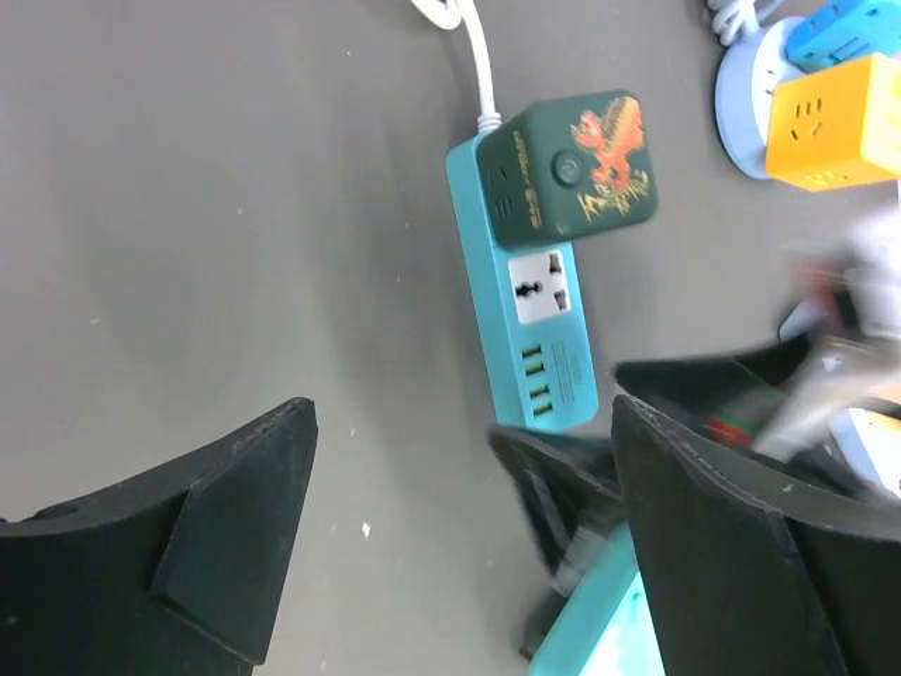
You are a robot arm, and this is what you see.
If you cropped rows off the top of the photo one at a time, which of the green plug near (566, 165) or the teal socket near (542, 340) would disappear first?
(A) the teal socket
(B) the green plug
(B) the green plug
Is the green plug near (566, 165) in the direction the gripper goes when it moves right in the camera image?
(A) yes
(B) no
(A) yes
